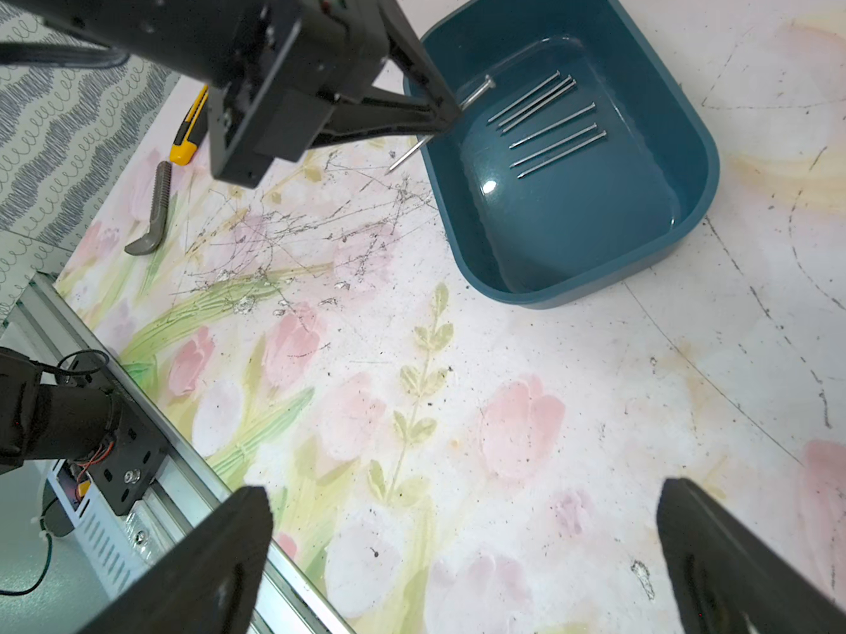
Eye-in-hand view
1. Am I, at my fingertips, closer than 100 mm to the dark teal storage box at 551,235?
Nope.
